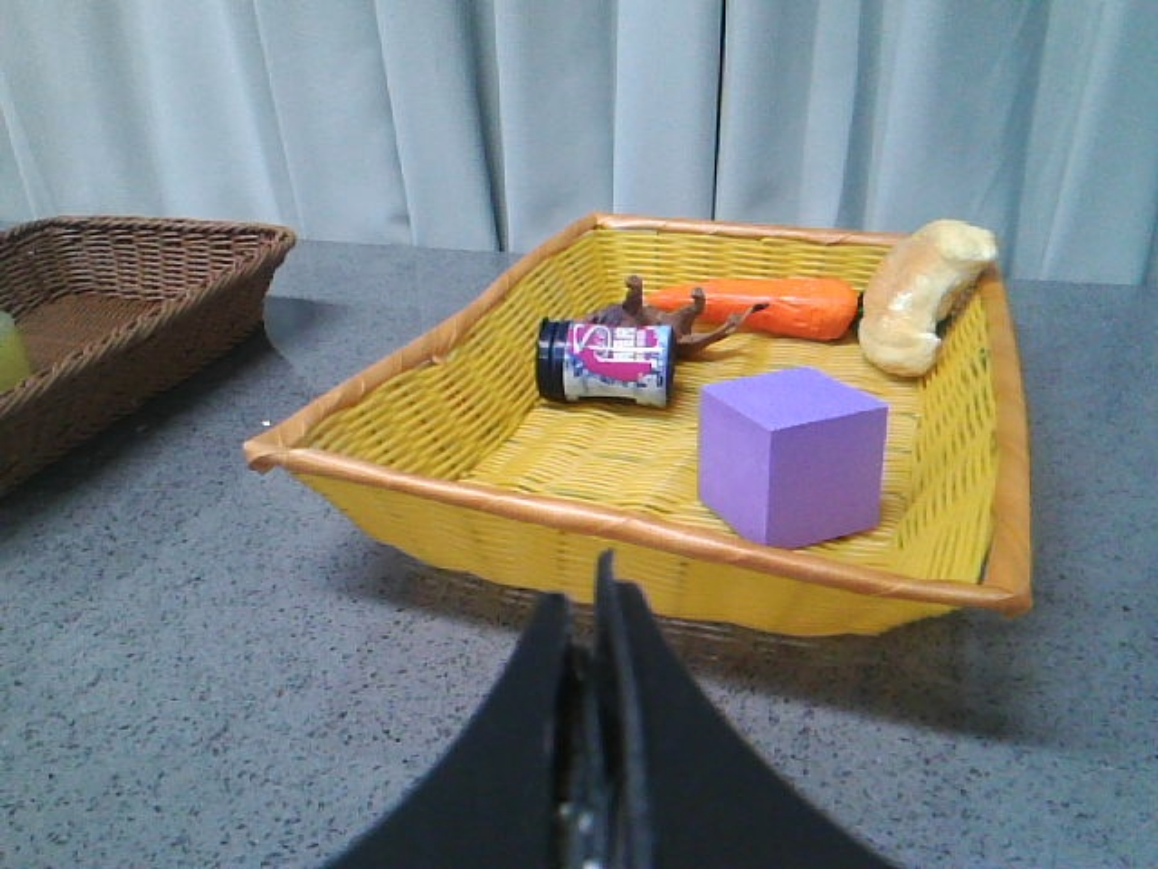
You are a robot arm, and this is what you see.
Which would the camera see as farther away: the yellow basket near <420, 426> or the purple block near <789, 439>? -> yellow basket
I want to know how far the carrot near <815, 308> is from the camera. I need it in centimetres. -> 58.9
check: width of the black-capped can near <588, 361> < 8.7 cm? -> yes
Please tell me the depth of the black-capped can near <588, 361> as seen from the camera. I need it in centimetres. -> 50.9
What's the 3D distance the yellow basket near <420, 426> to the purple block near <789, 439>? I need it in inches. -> 7.2
